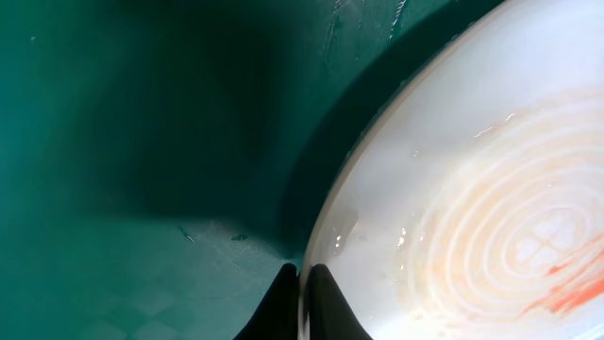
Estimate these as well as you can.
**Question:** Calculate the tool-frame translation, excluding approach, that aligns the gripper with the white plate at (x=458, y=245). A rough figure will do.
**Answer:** 0.06m right; 0.00m up

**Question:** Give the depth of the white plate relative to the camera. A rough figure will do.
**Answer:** 0.11m

